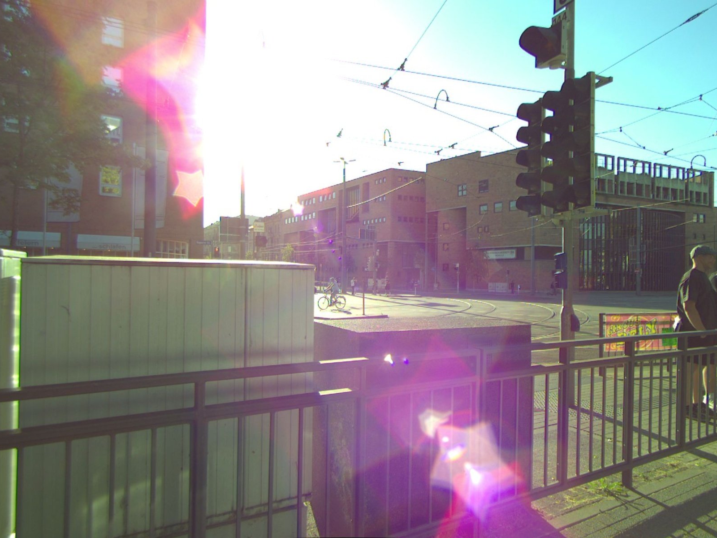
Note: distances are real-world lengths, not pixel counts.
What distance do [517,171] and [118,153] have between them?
12137mm

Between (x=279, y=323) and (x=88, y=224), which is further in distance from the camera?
(x=88, y=224)

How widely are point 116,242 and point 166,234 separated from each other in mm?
2808

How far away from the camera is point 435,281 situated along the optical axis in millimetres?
74026

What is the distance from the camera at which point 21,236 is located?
73.8 ft

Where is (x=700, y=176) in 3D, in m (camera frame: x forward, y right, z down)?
(78.50, 59.76, -15.50)

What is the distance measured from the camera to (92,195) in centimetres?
2455

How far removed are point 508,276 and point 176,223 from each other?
51177 millimetres

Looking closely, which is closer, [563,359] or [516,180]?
[516,180]

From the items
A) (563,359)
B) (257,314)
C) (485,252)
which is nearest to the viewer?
(563,359)

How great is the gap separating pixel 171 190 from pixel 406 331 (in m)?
20.0

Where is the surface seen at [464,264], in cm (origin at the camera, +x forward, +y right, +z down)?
(6519, 1562, -56)

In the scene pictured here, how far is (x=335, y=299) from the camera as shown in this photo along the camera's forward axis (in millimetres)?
25142

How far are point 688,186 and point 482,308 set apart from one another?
75163 millimetres

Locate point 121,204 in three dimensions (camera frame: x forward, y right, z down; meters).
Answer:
(25.25, -13.71, -3.57)

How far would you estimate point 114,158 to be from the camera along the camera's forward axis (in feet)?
43.5

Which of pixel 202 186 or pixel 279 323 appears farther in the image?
pixel 202 186

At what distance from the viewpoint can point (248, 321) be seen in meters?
14.3

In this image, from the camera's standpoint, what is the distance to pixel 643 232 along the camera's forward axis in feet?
219

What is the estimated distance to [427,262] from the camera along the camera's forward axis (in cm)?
7045

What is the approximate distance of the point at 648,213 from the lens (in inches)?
2641

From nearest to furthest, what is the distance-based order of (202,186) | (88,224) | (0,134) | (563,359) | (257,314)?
(563,359) → (0,134) → (257,314) → (88,224) → (202,186)

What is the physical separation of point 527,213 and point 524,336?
732 cm
